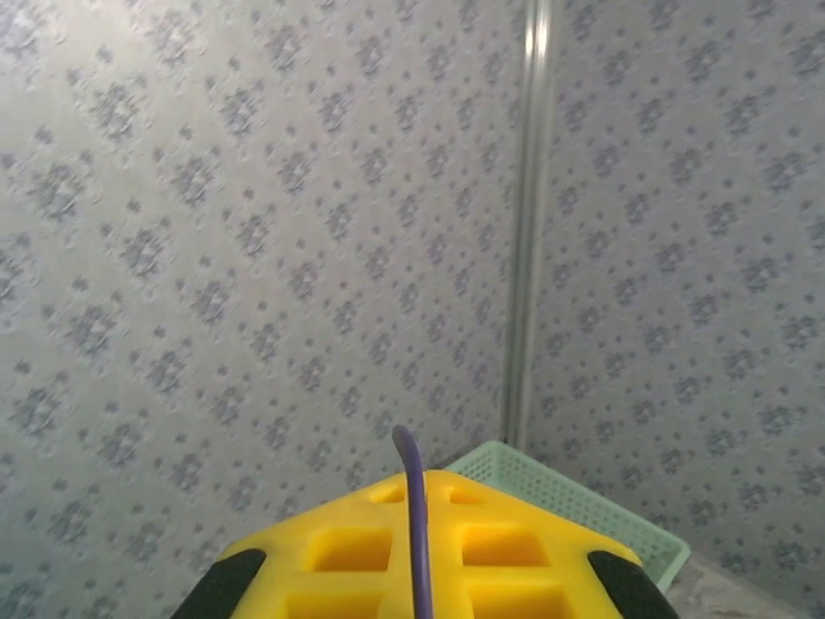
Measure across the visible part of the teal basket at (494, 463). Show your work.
Real size ≈ 33.5 cm
Edges: (471, 451), (679, 569)
Apparent size = √((679 - 471)² + (569 - 451)²) = 239 px
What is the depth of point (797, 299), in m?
0.630
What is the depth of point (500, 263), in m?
0.894
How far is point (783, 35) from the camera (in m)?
0.577
